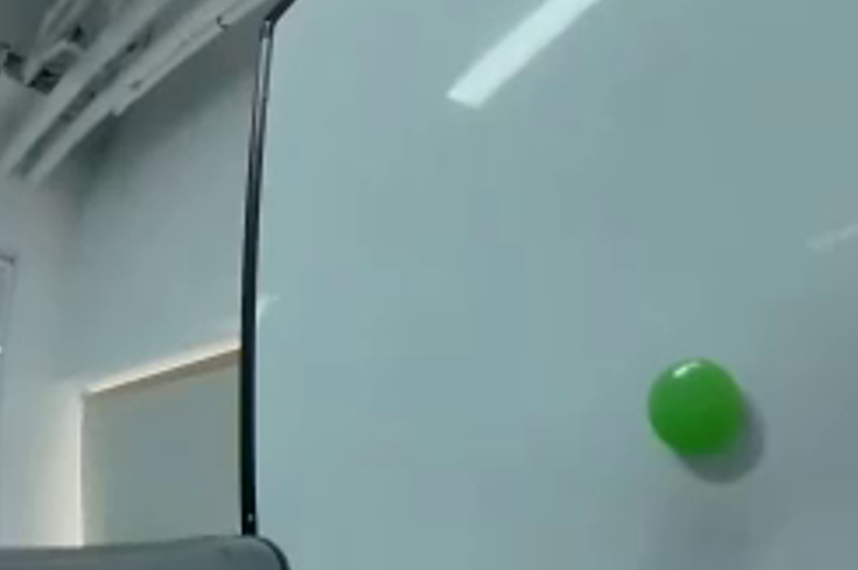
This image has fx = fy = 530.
**Tell me how far into the scene the magnet sits, measured from the camera. Use inches. No need to be exact. Return JSON.**
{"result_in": 6}

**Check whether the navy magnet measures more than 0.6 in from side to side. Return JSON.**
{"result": null}

